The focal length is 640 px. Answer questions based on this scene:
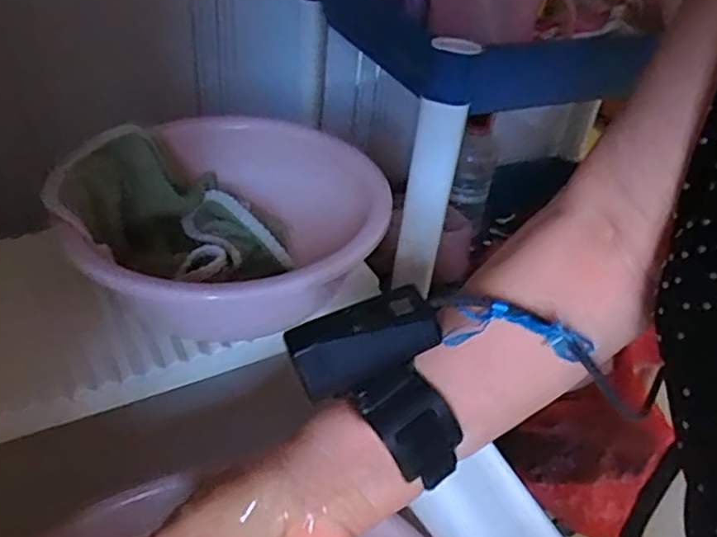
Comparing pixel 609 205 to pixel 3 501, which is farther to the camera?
pixel 3 501

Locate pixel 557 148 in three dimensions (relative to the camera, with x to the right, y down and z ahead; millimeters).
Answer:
(321, -194, 1035)

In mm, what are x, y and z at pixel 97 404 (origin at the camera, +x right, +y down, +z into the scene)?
(-164, 86, 399)

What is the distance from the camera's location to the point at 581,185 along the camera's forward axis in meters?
0.330

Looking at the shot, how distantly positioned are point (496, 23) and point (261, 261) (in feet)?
0.859

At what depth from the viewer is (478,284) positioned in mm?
329

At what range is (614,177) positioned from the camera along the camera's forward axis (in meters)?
0.311

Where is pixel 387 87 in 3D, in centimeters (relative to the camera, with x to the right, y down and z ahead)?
(3.7, -22.6, 79.5)

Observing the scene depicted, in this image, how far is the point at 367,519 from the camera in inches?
11.98

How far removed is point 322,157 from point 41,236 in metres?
0.237

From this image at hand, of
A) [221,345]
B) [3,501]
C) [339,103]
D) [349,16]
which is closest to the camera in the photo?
[221,345]

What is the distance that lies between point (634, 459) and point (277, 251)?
0.608 m

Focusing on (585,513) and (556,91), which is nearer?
(556,91)

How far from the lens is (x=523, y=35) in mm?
509

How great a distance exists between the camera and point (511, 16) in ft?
1.627

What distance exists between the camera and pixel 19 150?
2.759 feet

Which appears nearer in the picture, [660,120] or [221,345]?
[660,120]

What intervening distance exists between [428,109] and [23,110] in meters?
0.551

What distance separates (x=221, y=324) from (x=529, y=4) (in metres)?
0.334

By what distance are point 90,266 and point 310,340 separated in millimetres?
159

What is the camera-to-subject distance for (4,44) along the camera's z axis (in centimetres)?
67.8

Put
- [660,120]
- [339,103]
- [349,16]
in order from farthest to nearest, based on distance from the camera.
[339,103]
[349,16]
[660,120]

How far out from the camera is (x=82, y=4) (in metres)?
0.694
